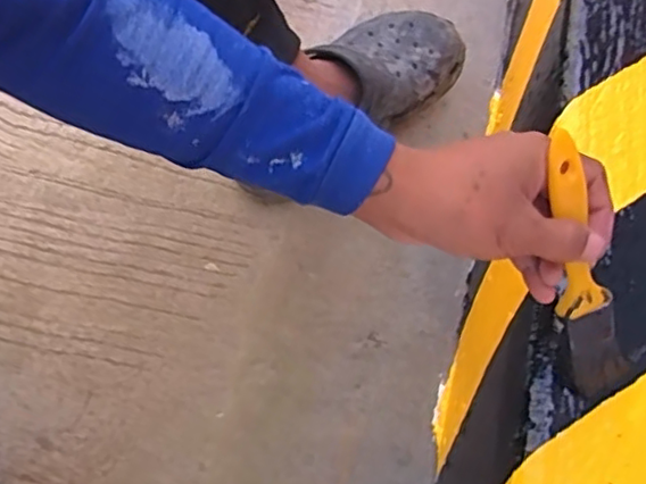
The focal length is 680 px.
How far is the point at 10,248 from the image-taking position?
67.2 cm

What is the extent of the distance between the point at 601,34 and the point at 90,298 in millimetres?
513

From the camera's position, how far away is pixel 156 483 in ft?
1.995

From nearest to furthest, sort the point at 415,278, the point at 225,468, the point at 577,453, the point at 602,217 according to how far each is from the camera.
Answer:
the point at 602,217 < the point at 577,453 < the point at 225,468 < the point at 415,278

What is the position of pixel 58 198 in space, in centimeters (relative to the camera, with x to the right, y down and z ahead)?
(-26.2, -4.4, 69.0)

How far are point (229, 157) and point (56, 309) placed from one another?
0.377 meters

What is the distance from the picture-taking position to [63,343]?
0.642 m

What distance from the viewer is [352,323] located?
668 millimetres

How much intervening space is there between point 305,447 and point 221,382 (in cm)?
9.7

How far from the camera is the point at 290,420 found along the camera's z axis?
0.629 meters

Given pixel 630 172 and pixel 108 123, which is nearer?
pixel 108 123

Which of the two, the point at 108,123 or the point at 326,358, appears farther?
the point at 326,358

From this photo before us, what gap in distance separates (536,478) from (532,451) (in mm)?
17

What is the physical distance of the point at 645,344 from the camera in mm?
469

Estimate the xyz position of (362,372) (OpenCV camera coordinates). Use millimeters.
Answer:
(38, 125, 656)

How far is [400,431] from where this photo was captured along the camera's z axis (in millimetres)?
646

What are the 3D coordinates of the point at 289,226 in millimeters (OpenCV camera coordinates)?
(-33, -15, 687)

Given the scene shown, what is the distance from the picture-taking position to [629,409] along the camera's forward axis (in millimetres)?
453

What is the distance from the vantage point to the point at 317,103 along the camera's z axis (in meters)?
0.350

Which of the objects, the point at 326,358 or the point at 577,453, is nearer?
the point at 577,453

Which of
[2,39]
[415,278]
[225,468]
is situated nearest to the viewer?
[2,39]

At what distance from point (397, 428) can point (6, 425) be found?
353mm

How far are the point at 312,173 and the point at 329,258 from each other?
0.331 metres
